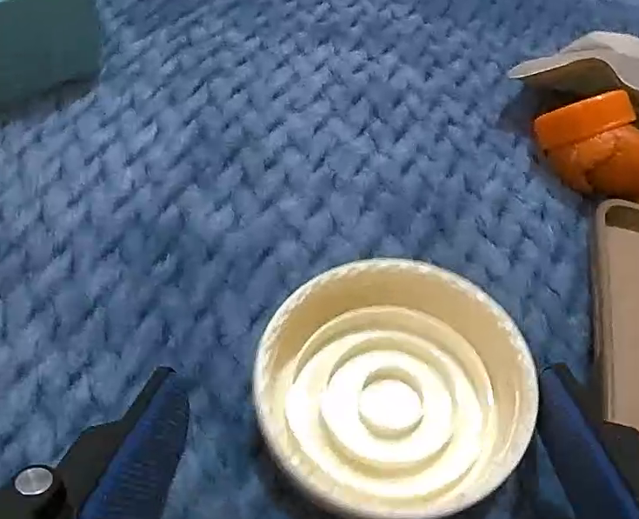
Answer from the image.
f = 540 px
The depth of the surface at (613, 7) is 0.277m.
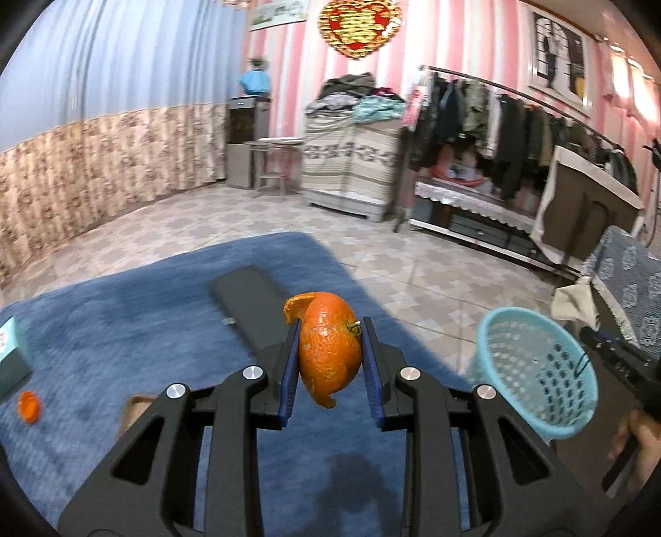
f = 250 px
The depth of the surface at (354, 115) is 1.658m.
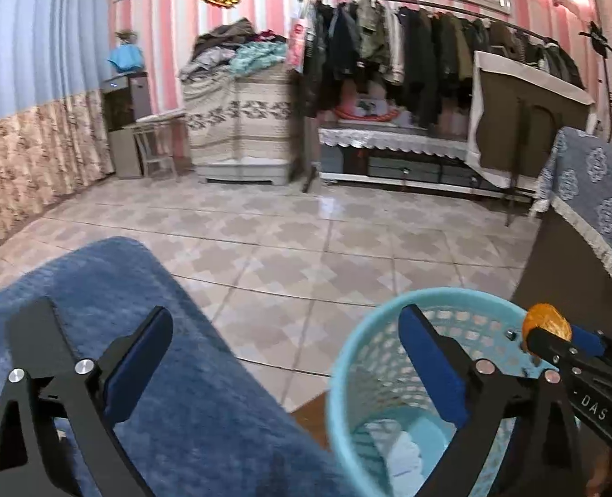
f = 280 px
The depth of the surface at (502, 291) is 0.965m.
